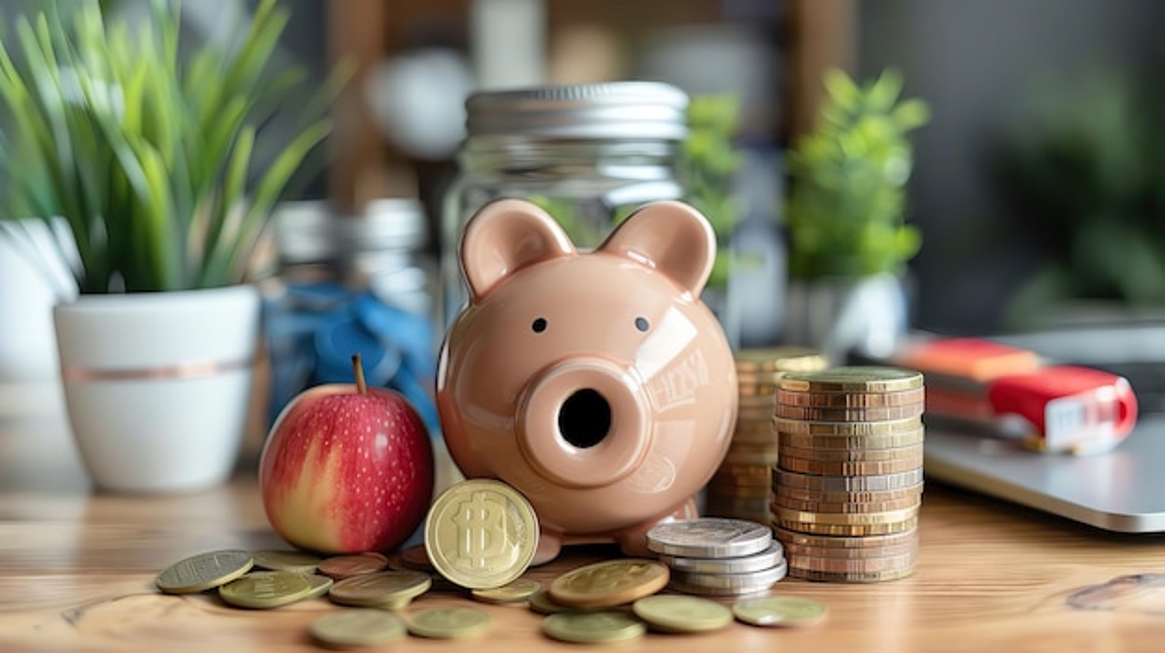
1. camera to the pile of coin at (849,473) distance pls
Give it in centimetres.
about 66.8 cm
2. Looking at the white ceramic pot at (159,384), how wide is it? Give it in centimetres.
about 9.3 cm
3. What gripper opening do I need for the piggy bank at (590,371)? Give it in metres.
about 0.109 m
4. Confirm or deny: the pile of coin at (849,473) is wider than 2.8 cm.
yep
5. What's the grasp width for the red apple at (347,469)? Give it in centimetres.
about 6.9 cm
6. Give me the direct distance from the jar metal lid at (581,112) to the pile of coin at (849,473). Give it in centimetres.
about 21.9 cm
